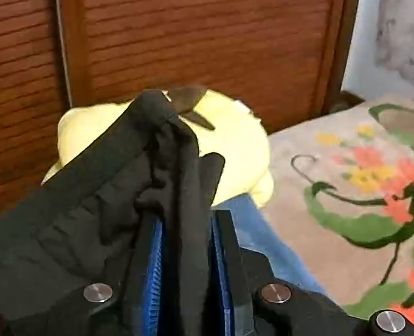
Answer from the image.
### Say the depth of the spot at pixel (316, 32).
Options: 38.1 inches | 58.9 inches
38.1 inches

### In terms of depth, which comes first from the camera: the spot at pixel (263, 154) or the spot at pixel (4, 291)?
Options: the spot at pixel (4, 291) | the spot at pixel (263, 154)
the spot at pixel (4, 291)

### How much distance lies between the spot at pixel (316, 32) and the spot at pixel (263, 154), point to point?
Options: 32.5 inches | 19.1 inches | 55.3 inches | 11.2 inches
19.1 inches

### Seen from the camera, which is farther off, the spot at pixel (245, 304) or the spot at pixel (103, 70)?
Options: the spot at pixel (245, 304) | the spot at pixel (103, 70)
the spot at pixel (103, 70)

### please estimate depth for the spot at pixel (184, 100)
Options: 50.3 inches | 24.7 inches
24.7 inches

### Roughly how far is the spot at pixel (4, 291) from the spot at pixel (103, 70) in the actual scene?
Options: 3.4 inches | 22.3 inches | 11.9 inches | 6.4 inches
22.3 inches

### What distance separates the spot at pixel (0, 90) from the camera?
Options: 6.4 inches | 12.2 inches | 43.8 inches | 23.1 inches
23.1 inches

